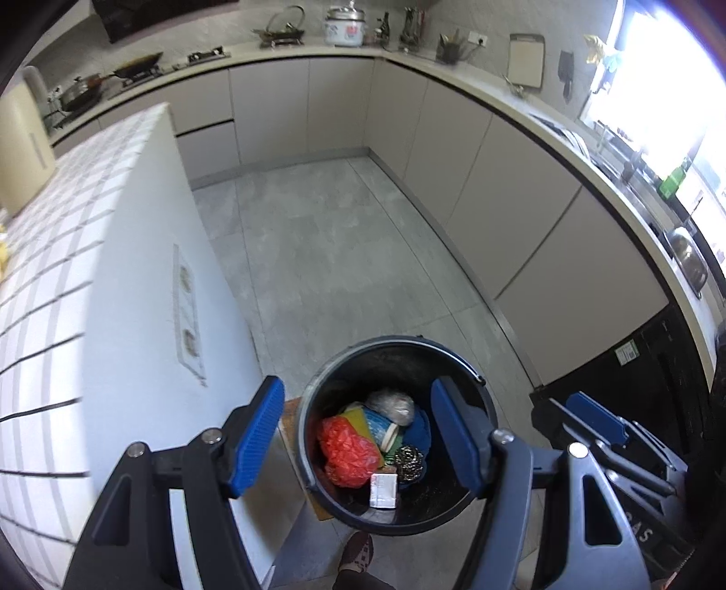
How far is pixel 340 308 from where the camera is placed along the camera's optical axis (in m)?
1.15

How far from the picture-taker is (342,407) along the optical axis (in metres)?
0.42

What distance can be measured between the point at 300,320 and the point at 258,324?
0.17m

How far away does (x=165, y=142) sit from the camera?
0.973 ft

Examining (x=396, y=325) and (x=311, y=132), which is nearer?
(x=396, y=325)

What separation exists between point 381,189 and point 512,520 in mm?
1745

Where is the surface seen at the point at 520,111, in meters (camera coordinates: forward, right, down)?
(0.653, 0.580, -0.692)

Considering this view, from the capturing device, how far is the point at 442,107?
95.8 cm

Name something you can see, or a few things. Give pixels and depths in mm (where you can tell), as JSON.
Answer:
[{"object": "white tabletop", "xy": [68, 254]}, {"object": "grey floor", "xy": [345, 236], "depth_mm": 1360}, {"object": "black bucket", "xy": [318, 395], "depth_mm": 305}]

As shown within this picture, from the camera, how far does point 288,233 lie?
133.8 cm

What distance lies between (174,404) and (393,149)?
1.67 metres

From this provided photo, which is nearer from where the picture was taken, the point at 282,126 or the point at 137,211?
the point at 137,211

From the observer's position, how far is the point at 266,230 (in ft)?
4.37

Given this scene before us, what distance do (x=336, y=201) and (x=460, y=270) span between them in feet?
2.58

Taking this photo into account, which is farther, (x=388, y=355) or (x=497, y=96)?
(x=497, y=96)

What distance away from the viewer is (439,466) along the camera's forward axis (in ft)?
1.22

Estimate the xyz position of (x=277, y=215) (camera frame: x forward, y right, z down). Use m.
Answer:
(1.395, -0.416, -0.503)

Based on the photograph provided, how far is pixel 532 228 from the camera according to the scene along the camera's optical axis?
81.4 cm
